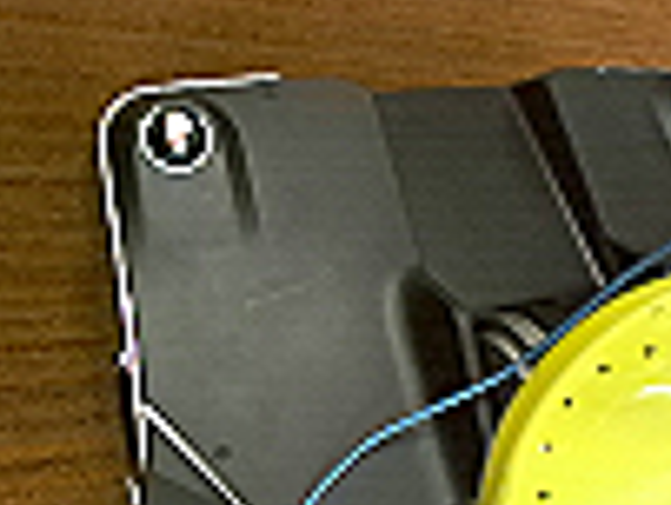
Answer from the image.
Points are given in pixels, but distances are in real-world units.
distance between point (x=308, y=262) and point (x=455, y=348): 13 cm
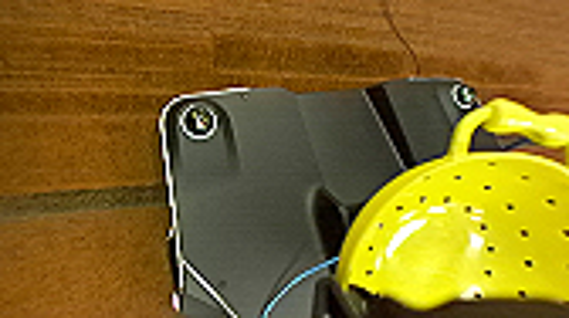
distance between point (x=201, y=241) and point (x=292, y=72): 50 cm
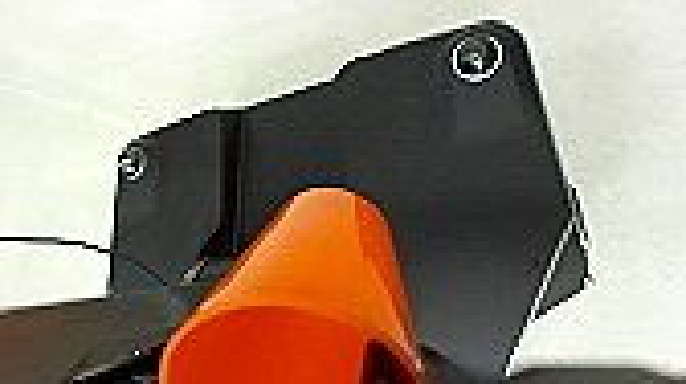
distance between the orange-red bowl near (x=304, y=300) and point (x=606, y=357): 67 cm
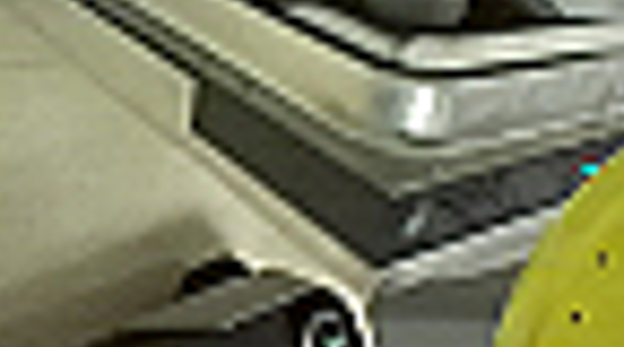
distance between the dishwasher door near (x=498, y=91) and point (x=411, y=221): 8 cm
